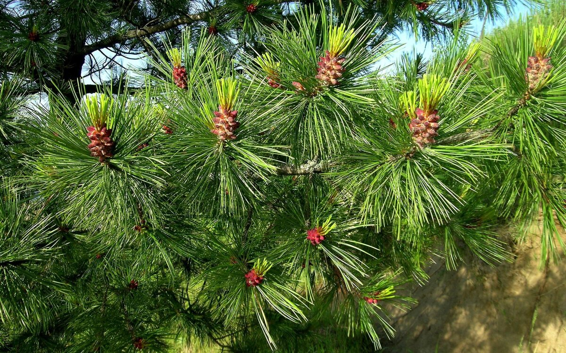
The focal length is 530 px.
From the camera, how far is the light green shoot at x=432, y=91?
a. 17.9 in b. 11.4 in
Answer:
a
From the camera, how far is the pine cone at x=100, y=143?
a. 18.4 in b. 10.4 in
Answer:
a
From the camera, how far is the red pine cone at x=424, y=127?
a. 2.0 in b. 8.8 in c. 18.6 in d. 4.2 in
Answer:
c
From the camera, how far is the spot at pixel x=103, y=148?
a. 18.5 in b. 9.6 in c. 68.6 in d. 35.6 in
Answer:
a
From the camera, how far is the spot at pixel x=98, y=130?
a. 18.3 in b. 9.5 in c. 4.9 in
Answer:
a
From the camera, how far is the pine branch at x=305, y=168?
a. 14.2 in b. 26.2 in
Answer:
b
